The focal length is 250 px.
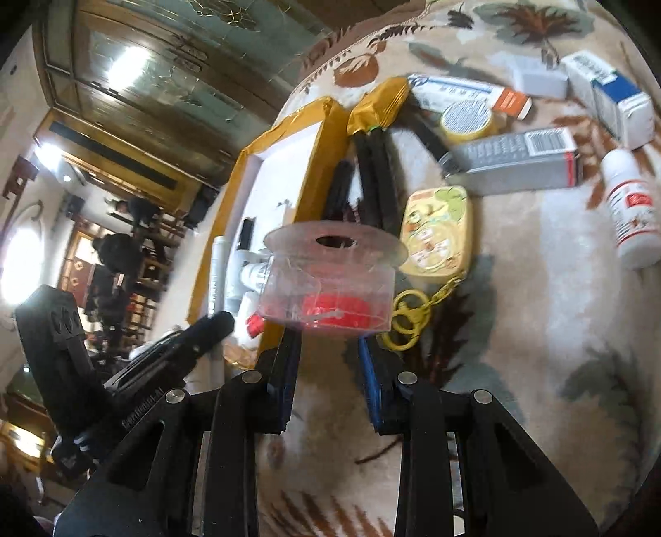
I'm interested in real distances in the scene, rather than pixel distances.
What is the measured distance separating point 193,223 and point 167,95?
1642mm

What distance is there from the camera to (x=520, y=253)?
118 millimetres

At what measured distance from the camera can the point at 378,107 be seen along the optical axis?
0.620ft

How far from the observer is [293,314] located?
0.288 ft

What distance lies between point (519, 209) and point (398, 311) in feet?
0.350

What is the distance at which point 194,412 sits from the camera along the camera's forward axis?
6.4cm

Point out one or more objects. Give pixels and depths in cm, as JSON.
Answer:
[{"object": "patterned cloth", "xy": [537, 331], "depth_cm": 9.9}]

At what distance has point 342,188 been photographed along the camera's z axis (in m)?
0.236

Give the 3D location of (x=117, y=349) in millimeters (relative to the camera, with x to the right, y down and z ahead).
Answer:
(-3126, 1166, 2674)

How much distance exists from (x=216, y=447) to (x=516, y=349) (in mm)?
141

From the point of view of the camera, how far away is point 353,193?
231 millimetres

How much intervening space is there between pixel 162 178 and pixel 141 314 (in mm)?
2287

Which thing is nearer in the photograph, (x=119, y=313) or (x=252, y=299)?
(x=252, y=299)

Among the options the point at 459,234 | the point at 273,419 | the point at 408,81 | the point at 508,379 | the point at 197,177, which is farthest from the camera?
the point at 197,177

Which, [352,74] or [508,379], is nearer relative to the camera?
[508,379]

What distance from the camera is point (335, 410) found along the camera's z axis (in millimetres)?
172

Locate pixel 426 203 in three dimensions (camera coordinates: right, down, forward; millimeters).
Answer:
(65, -45, 157)

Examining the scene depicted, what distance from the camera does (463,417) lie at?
0.062 m
